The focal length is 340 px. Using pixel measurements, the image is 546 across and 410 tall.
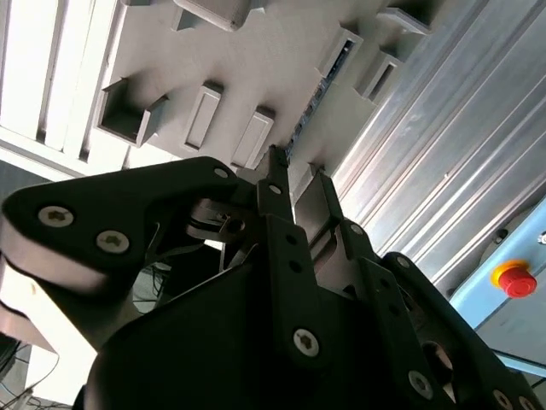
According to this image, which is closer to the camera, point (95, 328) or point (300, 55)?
point (95, 328)

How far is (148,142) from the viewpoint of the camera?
30.6cm

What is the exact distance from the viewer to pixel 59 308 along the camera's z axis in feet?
0.217

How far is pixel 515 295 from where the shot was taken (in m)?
0.319

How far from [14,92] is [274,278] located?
32.9cm

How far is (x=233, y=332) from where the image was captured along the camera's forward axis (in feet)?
0.226

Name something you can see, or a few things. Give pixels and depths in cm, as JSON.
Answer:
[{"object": "ram", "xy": [317, 97], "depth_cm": 27.8}]

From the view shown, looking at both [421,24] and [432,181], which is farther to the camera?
[432,181]

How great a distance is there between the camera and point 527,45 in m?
0.261

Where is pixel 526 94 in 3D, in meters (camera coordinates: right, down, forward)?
(0.214, -0.090, 0.280)

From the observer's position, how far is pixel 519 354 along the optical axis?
1.332 ft

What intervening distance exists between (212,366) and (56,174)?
34.2 cm

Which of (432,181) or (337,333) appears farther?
(432,181)

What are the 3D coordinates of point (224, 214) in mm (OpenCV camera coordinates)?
(-16, 4, 112)

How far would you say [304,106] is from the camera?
0.284 metres

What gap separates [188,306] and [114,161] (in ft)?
0.964

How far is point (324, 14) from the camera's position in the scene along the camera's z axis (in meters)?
0.249

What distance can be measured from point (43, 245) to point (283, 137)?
249 mm
